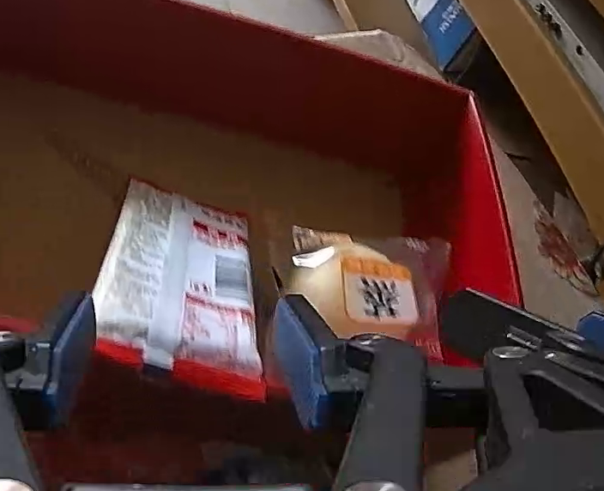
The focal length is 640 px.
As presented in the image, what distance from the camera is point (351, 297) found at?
0.27 metres

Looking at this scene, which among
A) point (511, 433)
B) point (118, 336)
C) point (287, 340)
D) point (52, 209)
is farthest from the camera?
point (52, 209)

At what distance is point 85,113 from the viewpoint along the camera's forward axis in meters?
0.31

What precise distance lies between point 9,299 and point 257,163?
0.493ft

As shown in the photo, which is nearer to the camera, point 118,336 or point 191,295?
point 118,336

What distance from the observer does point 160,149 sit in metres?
0.32

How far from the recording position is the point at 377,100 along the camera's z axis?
1.090ft

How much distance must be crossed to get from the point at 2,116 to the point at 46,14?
2.20 inches

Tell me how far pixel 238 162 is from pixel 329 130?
55 mm

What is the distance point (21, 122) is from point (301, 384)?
0.766ft

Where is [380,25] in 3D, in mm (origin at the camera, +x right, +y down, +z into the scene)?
(104, -269, 761)

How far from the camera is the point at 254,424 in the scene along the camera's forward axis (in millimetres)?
224

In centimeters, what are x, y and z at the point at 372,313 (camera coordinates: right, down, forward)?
(3.0, 2.9, 26.5)

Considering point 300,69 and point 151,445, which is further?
point 300,69

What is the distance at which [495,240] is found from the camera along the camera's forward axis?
0.955 ft

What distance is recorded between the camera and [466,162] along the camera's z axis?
12.78 inches

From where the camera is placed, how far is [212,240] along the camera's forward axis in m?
0.26

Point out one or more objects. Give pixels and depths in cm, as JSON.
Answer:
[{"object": "wrapped round yellow cake", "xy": [370, 284], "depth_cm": 27.4}, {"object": "red box", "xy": [165, 26], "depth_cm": 29.0}]
